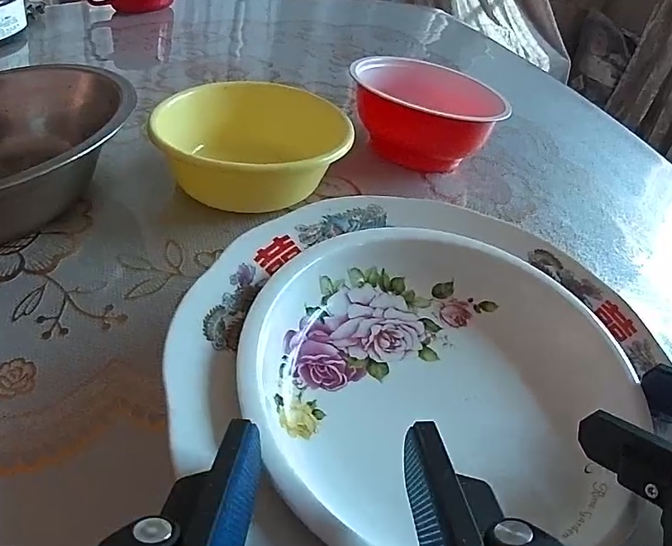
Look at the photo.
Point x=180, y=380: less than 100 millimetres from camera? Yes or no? no
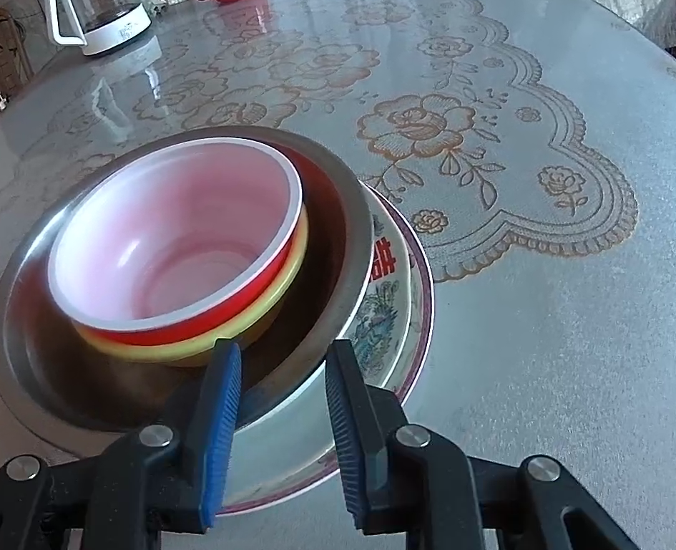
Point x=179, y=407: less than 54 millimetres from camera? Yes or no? no
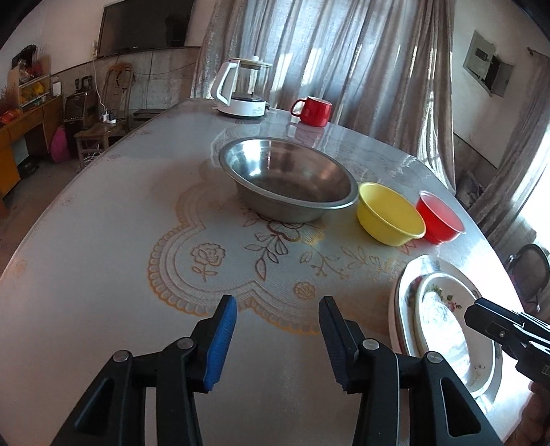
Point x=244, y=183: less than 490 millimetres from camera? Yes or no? yes
